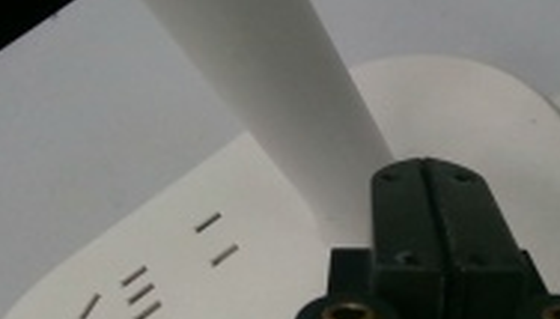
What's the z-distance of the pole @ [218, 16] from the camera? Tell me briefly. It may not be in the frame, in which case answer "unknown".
About 0.096 metres.

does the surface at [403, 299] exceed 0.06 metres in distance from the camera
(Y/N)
Y

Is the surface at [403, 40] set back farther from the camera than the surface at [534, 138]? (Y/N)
Y

